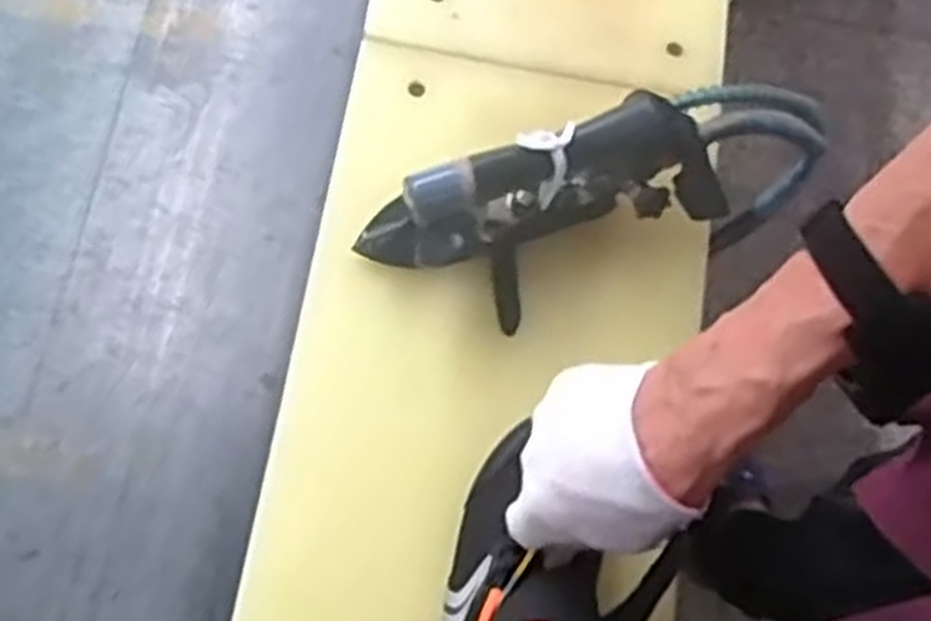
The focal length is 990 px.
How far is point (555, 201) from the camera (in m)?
0.580
